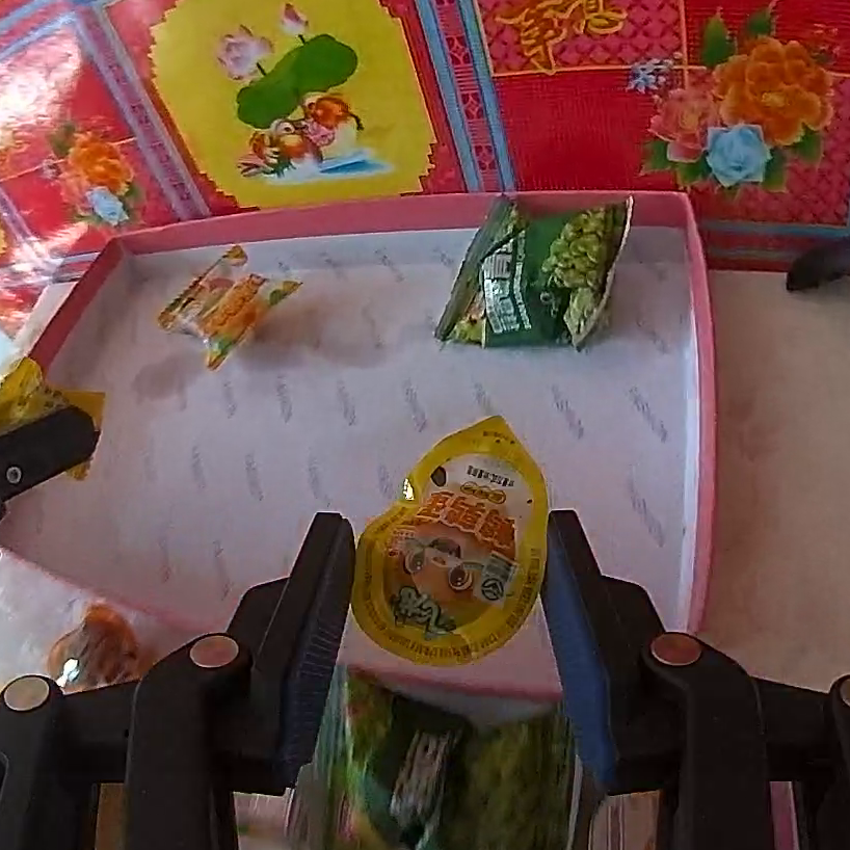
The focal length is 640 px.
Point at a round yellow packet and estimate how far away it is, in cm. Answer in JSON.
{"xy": [450, 565], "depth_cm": 11.1}
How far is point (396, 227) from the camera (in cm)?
25.9
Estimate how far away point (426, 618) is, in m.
0.107
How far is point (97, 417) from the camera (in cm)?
18.4
